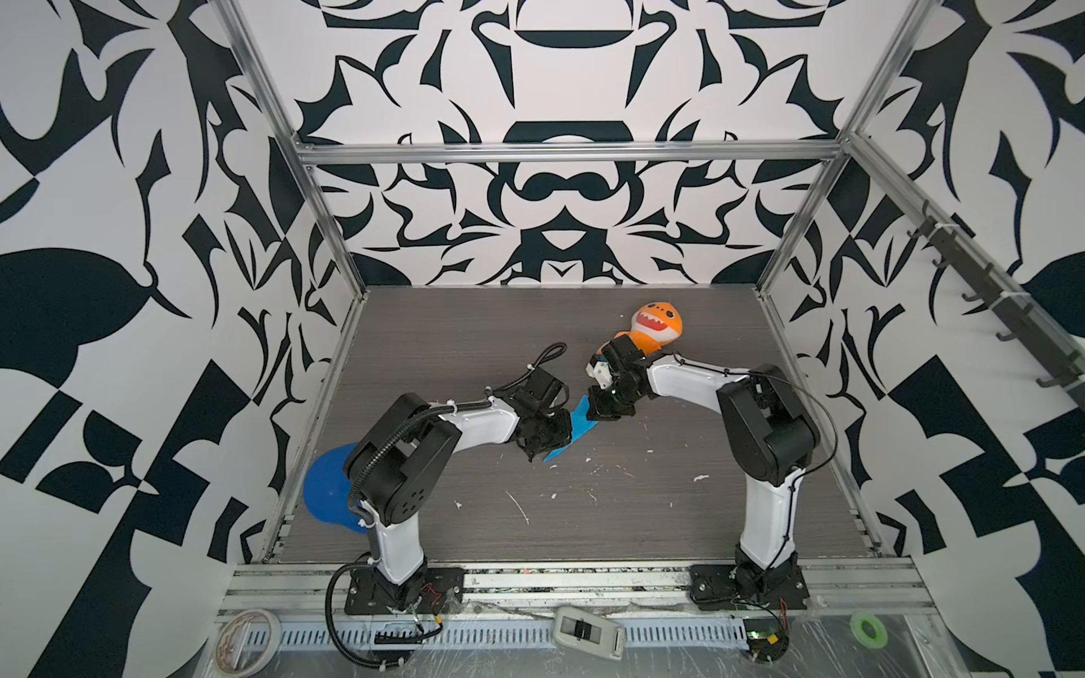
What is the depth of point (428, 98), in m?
0.881
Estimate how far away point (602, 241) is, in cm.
118.2
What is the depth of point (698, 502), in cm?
86.2
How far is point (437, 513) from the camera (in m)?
0.849
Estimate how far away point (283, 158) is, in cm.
94.5
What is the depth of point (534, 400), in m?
0.763
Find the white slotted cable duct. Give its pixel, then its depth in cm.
(331, 637), 69.2 cm
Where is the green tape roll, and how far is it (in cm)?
(857, 618), 72.6 cm
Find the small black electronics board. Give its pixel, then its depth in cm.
(768, 640), 71.4 cm
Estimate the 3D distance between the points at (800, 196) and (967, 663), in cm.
95.8
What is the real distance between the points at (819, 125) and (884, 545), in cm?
88.3
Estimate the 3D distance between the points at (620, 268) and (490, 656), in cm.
95.1
